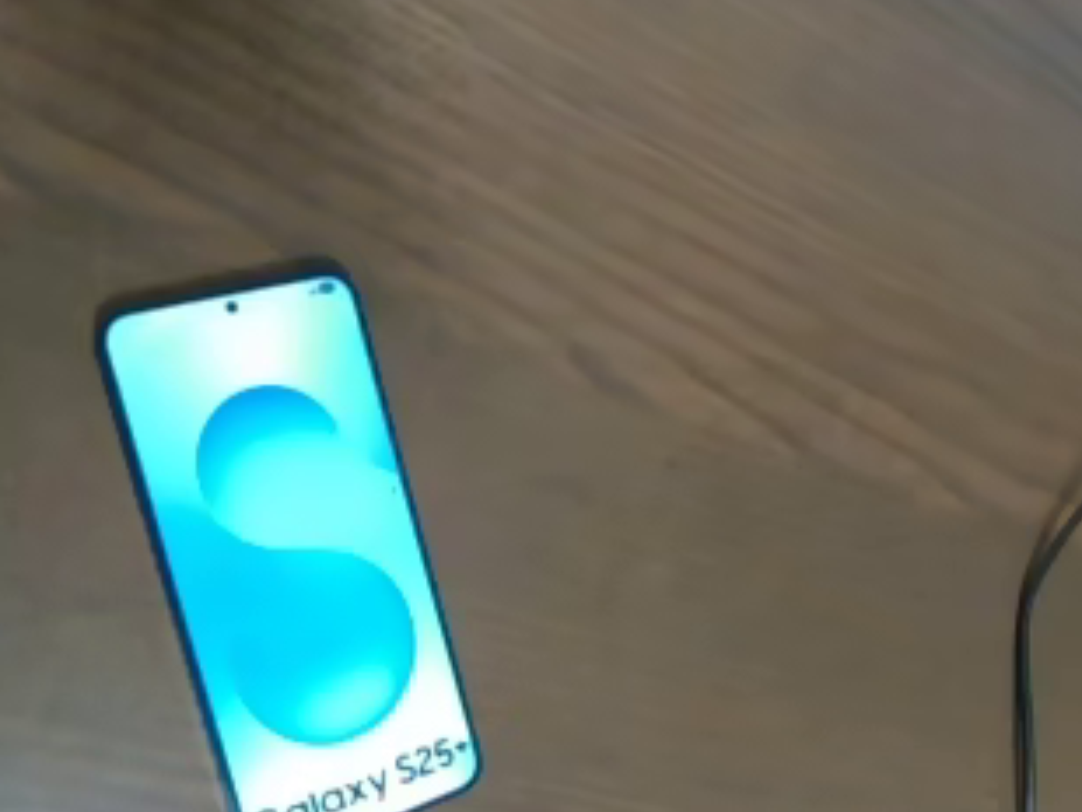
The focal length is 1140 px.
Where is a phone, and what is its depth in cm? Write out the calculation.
Location: (236, 351)
Endpoints: (170, 590), (416, 521)
Apparent span = √((416 - 170)² + (590 - 521)²) = 255 px
Actual span ≈ 7.2 cm
Depth = focal length × actual span / apparent span = 1140 × 7.2 / 255 = 32.2 cm
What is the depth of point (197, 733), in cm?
30.9
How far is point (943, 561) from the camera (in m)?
0.449
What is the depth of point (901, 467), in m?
0.440
